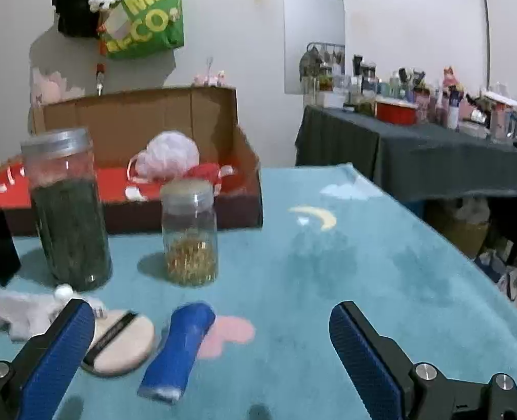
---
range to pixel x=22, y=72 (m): 1.08
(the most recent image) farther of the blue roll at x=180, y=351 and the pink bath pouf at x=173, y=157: pink bath pouf
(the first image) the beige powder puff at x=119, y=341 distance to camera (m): 0.17
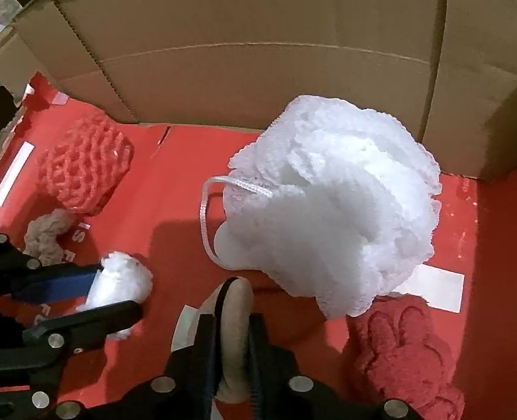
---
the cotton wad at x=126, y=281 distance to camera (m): 0.14
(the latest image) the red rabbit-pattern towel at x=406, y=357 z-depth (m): 0.09
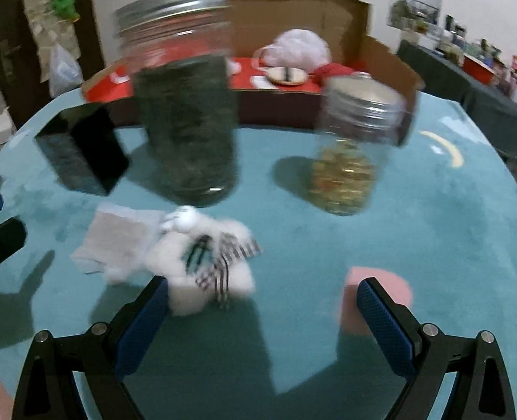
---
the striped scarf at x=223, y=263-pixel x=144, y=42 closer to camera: pixel x=144, y=42
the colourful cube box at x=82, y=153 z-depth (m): 0.13
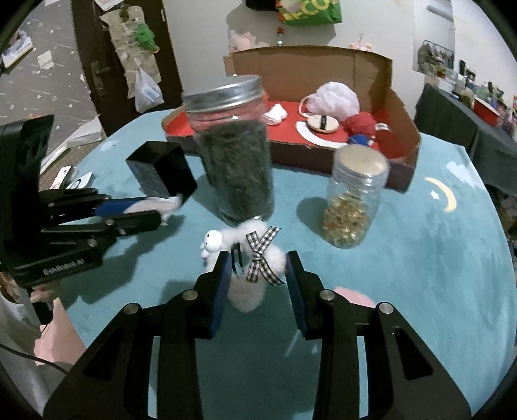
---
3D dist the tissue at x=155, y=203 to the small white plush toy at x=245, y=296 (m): 0.12
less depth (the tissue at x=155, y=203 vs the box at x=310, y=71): tissue
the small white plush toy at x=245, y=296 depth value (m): 0.11
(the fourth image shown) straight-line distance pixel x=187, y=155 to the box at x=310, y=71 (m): 0.31
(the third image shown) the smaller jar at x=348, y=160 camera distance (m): 0.12
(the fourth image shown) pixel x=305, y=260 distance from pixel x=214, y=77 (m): 1.58
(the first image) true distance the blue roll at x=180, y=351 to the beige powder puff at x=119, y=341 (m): 0.04
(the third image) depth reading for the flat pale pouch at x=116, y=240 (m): 0.12
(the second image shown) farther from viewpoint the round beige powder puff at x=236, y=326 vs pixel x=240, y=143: pixel x=240, y=143
